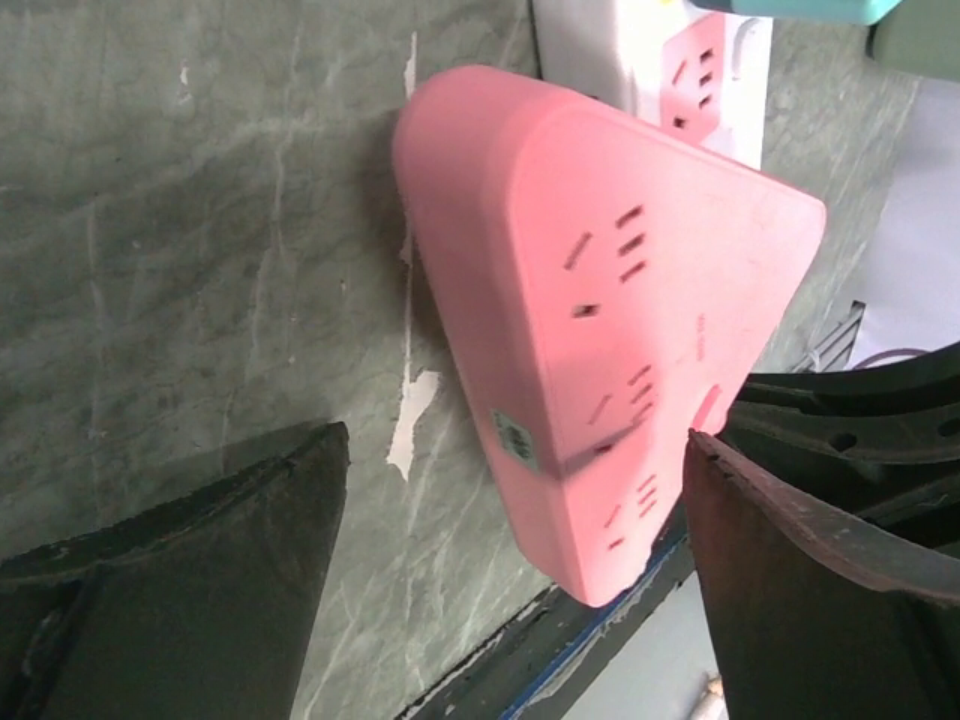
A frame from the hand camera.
Query: If the screen darkens row by row starting at the top, which of the pink socket block located at column 615, row 248 or the long white power strip goes dark first?
Result: the long white power strip
Query: For the quickest grab of the long white power strip, should the gripper parked at the left or right edge of the picture be used?
Result: right
Query: In pixel coordinates where y counts downward from the top row, which of the long white power strip or the pink socket block located at column 615, row 248 has the larger y value?
Result: the pink socket block
Query: Which vertical edge of the picture, right or left, is furthest from the long white power strip?
Result: left
